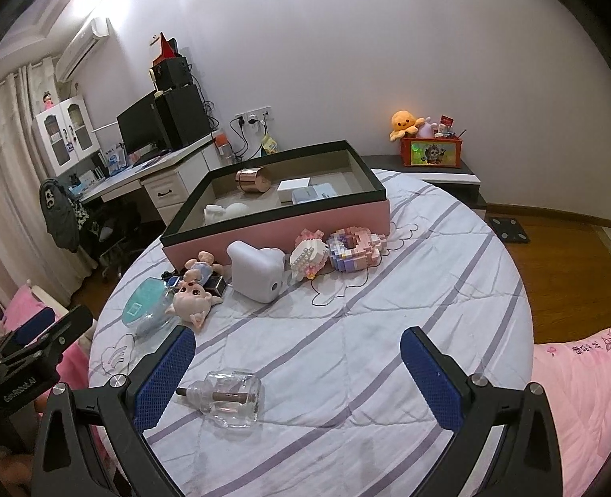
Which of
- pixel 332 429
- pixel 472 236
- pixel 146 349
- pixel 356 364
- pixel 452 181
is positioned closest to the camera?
pixel 332 429

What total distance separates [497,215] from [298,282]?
1.716 metres

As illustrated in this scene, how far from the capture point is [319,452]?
0.118 metres

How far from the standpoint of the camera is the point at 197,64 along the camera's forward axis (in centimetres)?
113.2

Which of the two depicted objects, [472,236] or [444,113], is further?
[444,113]

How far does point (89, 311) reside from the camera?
123 mm

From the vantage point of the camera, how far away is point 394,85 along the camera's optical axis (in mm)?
1070

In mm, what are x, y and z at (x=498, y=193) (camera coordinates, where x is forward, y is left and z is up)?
(1259, -1312, 390)

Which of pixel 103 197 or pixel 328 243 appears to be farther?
pixel 103 197

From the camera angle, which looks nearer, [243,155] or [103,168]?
[243,155]

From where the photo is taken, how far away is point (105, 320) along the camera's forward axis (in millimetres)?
252

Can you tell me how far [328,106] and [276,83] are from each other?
13.12 inches

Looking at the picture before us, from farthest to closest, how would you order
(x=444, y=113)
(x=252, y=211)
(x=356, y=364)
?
(x=444, y=113) > (x=252, y=211) > (x=356, y=364)

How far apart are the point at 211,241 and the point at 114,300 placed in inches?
7.77

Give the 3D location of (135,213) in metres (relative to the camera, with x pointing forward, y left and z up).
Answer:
(1.670, 1.398, 0.306)

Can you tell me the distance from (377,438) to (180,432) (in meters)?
0.149

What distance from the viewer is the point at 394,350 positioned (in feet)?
0.552

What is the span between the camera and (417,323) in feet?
0.593

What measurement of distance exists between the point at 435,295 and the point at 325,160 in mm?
335

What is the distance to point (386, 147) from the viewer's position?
4.318 ft

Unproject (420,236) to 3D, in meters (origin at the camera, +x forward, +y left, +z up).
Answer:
(0.264, -0.134, 0.015)

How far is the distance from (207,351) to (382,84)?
1430 mm

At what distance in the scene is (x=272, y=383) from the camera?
16.8 centimetres
